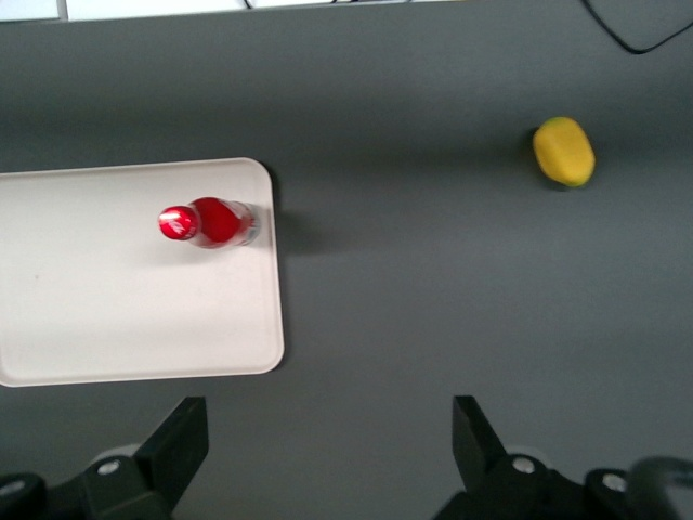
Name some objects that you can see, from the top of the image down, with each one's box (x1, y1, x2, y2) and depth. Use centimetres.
- yellow mango: [533, 117, 596, 187], 46.5 cm
- white rectangular tray: [0, 158, 284, 386], 52.3 cm
- red bottle: [158, 197, 259, 248], 37.7 cm

